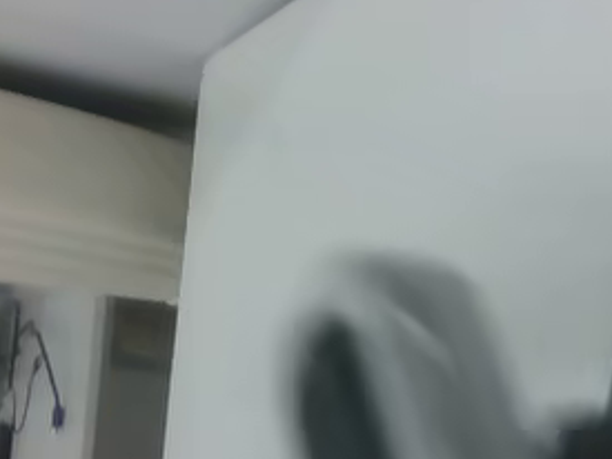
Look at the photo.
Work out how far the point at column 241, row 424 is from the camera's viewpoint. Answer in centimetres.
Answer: ~89.1cm
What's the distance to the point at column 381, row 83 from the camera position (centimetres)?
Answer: ~76.4cm
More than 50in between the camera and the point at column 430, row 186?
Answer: no
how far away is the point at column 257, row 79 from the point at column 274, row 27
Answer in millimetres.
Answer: ~40mm
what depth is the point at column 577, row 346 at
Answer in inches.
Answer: ~21.7in
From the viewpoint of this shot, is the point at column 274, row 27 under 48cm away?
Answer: no
